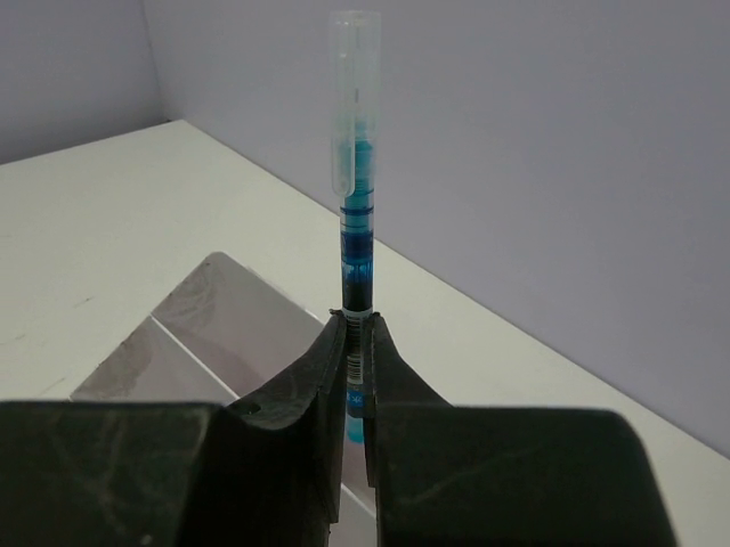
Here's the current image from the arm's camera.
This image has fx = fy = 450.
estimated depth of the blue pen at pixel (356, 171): 117 mm
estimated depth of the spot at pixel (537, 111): 315 mm
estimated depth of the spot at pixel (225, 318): 273 mm
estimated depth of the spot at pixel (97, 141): 658 mm
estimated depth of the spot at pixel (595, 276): 341 mm
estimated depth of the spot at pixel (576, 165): 314 mm
